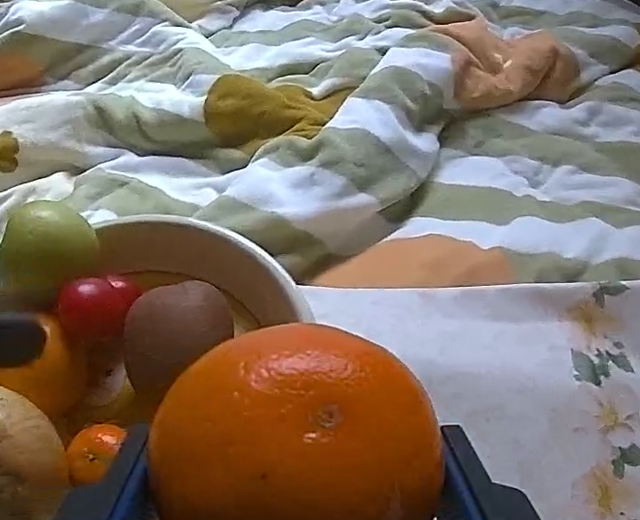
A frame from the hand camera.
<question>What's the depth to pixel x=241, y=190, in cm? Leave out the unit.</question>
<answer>53.4</answer>
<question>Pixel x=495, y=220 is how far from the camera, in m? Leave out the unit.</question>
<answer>0.552</answer>
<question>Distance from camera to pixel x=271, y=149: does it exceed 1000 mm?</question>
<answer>no</answer>
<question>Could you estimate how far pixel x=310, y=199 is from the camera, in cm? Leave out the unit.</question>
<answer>50.9</answer>
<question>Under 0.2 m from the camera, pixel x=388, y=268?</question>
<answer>no</answer>
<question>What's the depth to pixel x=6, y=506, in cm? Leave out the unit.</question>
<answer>15.4</answer>
